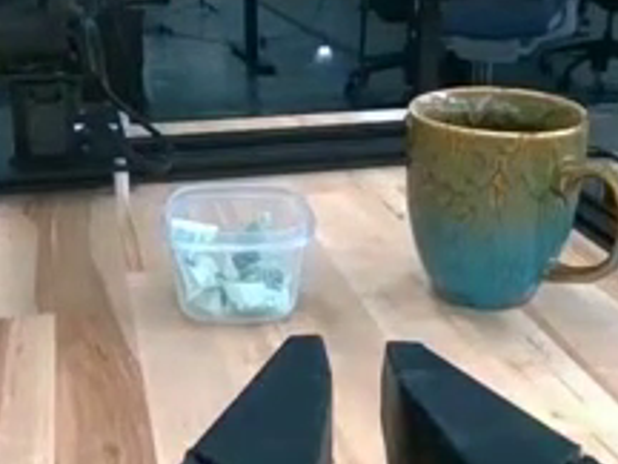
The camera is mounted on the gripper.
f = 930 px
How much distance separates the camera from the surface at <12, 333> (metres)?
0.514 metres
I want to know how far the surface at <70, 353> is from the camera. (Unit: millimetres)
496 millimetres
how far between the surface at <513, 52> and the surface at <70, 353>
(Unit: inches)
94.2 inches
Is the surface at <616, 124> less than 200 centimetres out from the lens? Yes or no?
No
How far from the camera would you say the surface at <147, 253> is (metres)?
0.620 metres
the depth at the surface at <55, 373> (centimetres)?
47.8 centimetres
